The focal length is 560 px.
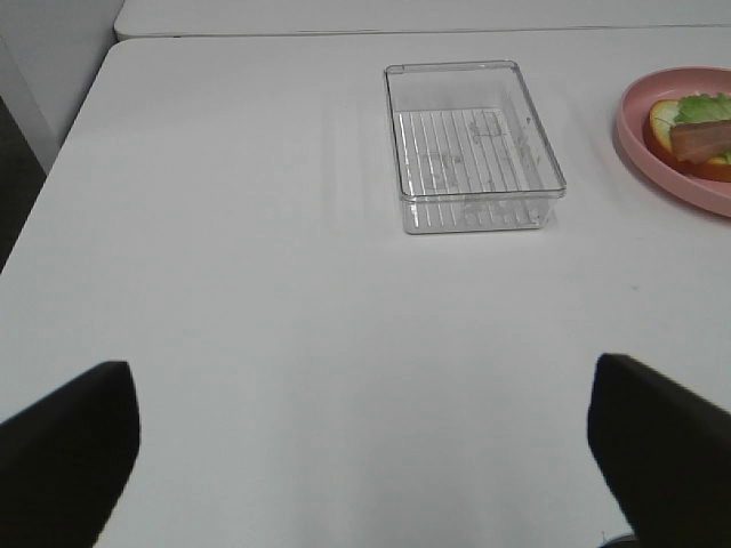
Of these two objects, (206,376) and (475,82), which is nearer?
(206,376)

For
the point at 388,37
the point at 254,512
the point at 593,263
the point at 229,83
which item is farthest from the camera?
the point at 388,37

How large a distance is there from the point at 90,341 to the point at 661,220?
1.550ft

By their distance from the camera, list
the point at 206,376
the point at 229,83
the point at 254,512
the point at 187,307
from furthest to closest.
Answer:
the point at 229,83
the point at 187,307
the point at 206,376
the point at 254,512

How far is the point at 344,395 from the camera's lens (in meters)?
0.384

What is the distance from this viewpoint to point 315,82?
0.631 m

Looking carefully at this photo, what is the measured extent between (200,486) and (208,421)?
4.1 centimetres

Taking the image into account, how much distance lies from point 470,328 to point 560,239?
0.126 meters

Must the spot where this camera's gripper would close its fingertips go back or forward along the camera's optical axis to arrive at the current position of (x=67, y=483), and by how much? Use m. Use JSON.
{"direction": "back", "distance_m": 0.026}

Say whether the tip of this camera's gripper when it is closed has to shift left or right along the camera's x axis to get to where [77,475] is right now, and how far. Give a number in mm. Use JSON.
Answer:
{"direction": "left", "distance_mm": 49}

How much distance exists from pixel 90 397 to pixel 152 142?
0.507 meters

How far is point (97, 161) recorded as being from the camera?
544 mm

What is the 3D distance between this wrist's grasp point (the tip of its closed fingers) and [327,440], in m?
0.260

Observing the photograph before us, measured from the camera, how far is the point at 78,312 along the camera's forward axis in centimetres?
43.0

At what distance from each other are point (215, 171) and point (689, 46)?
56.8 centimetres

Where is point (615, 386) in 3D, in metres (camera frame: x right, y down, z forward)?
(0.049, 0.027, 0.111)

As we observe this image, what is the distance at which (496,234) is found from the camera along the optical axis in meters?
0.484

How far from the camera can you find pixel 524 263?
1.519 ft

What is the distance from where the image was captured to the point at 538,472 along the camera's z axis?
350 mm

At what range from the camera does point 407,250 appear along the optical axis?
0.471 m

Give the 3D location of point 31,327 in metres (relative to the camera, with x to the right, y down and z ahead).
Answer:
(-0.245, 0.058, 0.421)

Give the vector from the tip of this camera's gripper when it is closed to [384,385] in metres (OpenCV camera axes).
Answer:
(0.015, 0.062, 0.267)

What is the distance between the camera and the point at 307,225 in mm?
490

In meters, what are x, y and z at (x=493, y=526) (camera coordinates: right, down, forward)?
(0.076, 0.161, 0.328)

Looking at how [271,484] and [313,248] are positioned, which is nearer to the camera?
[271,484]

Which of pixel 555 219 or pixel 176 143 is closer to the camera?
pixel 555 219

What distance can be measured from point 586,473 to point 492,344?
10.1 centimetres
